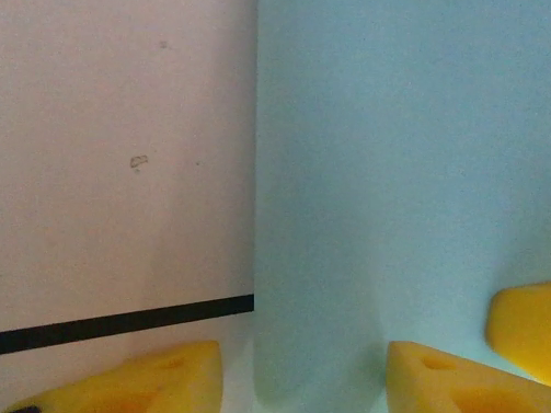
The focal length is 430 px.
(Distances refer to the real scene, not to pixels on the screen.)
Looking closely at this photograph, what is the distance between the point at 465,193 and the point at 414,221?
20mm

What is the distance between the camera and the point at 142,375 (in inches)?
2.96

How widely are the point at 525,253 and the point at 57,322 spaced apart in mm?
127

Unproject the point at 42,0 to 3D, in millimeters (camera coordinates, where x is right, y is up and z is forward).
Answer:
(-40, 35, 74)

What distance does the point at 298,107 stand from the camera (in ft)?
0.31

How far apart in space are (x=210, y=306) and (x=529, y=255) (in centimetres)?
10.0

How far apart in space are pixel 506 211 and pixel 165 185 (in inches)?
3.87

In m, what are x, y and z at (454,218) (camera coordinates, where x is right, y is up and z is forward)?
(0.048, -0.003, 0.114)

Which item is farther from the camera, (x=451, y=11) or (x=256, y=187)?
(x=451, y=11)

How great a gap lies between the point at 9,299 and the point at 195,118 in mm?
47

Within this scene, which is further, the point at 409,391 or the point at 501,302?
the point at 501,302

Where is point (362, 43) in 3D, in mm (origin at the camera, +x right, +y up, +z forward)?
(21, 39, 102)

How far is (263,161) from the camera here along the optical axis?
0.09 m

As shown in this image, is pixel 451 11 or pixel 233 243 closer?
pixel 233 243

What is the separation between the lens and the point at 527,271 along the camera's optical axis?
0.13 m

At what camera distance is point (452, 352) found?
0.12 m

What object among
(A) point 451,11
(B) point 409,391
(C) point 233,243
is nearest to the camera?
(B) point 409,391

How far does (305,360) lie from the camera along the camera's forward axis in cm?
9.8

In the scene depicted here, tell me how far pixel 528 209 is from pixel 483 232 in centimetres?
2.3

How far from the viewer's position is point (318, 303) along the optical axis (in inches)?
3.84

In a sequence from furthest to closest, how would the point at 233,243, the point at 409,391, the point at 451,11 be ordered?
the point at 451,11
the point at 233,243
the point at 409,391

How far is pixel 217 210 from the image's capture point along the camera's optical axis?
93mm

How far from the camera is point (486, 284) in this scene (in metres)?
0.12
